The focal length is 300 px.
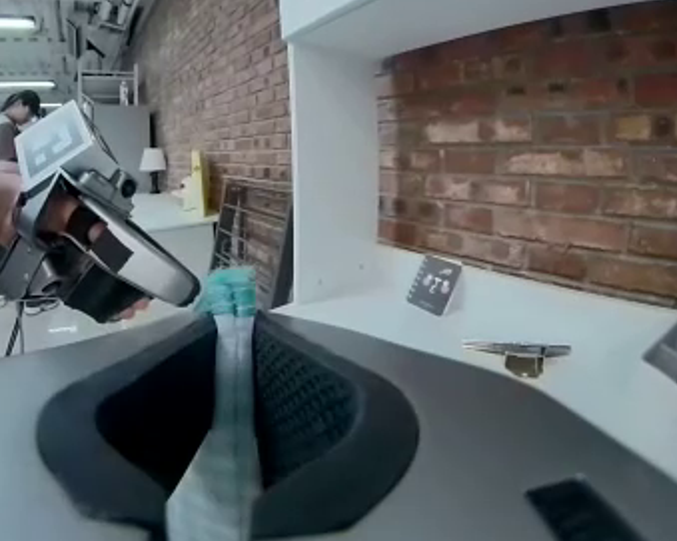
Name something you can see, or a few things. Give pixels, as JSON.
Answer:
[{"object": "checkered clear fabric", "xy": [214, 474]}]

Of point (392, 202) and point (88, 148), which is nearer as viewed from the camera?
point (88, 148)

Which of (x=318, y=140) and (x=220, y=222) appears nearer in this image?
(x=318, y=140)

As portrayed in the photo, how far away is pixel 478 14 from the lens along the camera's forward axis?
36.3 centimetres

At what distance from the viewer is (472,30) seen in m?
0.428

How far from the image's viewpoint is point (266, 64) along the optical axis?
0.913 meters

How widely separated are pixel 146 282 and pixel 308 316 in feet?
1.353

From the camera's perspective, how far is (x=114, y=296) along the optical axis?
0.199m

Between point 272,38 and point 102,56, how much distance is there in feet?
10.738

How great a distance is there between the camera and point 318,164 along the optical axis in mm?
547

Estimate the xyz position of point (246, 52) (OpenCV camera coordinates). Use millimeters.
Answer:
(-332, -877, 970)

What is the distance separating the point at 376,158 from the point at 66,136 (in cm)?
62.0

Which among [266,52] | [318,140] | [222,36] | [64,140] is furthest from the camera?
[222,36]

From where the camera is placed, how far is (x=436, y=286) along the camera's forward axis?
61.6 cm

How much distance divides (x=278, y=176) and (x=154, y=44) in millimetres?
2160

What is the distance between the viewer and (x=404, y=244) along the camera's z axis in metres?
0.778

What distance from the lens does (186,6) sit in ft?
4.012

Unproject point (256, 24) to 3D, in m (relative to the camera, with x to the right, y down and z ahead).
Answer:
(-0.263, -0.934, 0.874)
